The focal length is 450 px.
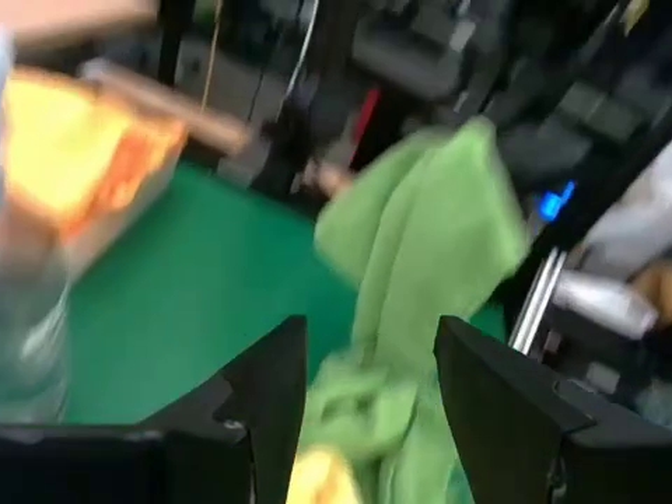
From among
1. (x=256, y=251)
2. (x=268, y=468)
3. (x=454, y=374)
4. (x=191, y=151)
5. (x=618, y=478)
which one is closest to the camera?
(x=618, y=478)

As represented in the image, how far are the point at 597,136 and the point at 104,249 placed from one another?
1.456ft

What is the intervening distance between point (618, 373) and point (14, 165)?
0.76m

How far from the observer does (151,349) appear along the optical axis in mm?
397

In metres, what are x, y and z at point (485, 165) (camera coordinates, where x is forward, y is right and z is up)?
(0.288, 0.093, 0.054)

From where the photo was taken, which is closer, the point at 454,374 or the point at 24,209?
the point at 454,374

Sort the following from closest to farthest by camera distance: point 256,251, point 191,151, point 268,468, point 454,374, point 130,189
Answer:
point 268,468 < point 454,374 < point 130,189 < point 256,251 < point 191,151

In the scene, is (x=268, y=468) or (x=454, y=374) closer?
(x=268, y=468)

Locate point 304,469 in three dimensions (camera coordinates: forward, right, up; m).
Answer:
(0.301, -0.021, -0.146)

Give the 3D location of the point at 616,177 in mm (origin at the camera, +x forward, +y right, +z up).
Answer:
(502, 304, 81)

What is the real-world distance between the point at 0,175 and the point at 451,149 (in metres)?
0.25

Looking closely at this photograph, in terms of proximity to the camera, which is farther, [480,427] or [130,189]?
[130,189]

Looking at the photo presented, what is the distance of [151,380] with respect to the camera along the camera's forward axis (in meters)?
0.38

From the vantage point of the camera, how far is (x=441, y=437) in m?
0.38

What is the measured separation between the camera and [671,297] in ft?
3.35

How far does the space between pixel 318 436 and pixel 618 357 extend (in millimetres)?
506

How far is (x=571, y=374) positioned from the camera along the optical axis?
661mm

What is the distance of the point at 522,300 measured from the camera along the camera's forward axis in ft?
1.98

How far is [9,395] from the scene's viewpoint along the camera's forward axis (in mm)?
263

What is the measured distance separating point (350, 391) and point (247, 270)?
212 mm

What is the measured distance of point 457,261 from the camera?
308 millimetres

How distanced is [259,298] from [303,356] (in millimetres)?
408

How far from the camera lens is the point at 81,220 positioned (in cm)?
40.0
